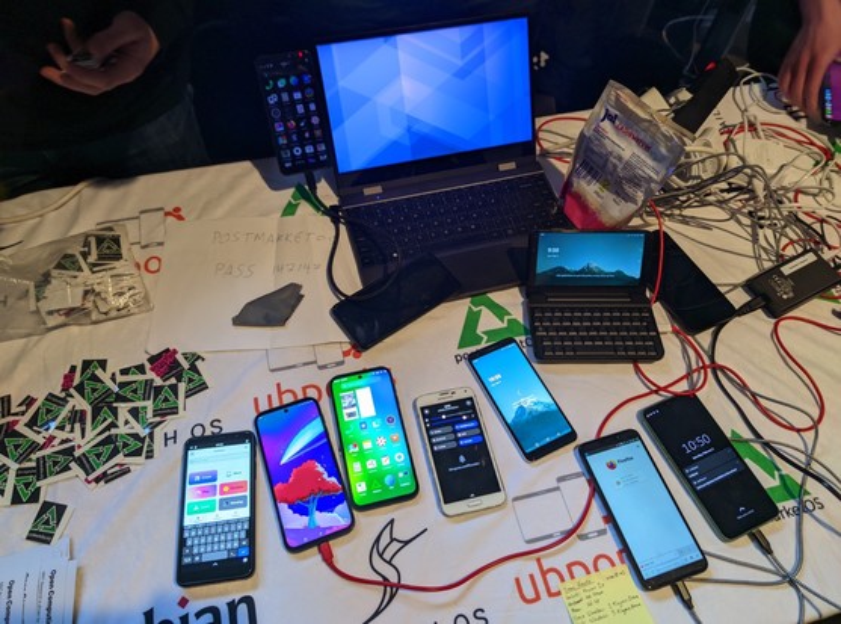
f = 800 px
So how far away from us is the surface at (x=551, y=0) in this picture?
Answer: I'd say 40.8 inches.
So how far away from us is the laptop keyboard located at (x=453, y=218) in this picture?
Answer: I'd say 37.9 inches.
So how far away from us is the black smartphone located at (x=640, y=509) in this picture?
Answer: I'd say 31.1 inches.
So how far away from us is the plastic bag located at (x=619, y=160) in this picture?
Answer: I'd say 34.7 inches.
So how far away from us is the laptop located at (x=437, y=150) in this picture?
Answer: I'd say 38.3 inches.
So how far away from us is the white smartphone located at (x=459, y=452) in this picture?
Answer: I'd say 32.2 inches.
